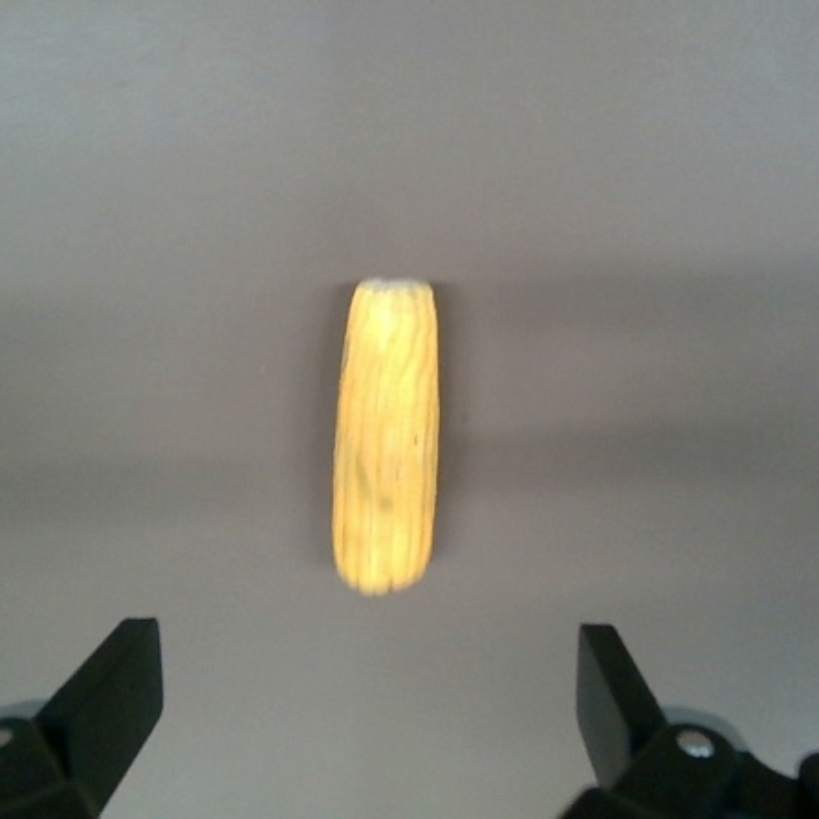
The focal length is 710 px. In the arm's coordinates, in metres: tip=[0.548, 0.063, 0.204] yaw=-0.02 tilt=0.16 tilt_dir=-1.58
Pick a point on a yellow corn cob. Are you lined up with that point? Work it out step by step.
Yellow corn cob: pixel (387, 411)
Going straight down, the gripper lands at: (393, 418)
Gap right in the image ≈ -0.003 m
Gap up in the image ≈ 0.003 m
Image right, in the arm's axes = (cos(yaw), sin(yaw)) = (cos(-0.02), sin(-0.02)) = (1.000, -0.020)
Image up, in the arm's axes = (-sin(yaw), cos(yaw)) = (0.020, 1.000)
Move = gap right × image right + gap up × image up = -0.003 × (1.000, -0.020) + 0.003 × (0.020, 1.000) = (-0.003, 0.003) m
Target = tip + move = (0.548, 0.063) + (-0.003, 0.003) = (0.545, 0.066) m
Distance to move = √((-0.003)² + 0.003²) = 0.004 m
Lined up (within 0.02 m)? 0.004 < 0.02, so yes
